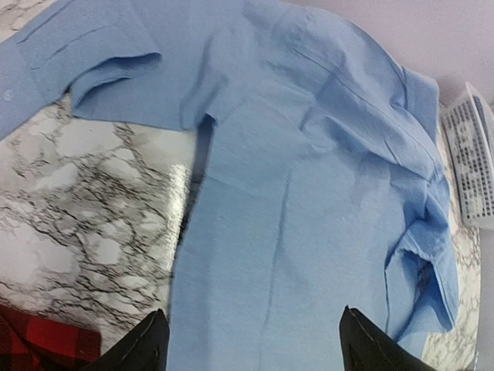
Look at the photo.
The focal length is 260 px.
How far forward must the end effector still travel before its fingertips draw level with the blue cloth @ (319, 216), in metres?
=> Around 0.18 metres.
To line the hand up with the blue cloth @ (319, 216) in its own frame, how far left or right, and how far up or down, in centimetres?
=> Right: 7 centimetres, then down: 5 centimetres.
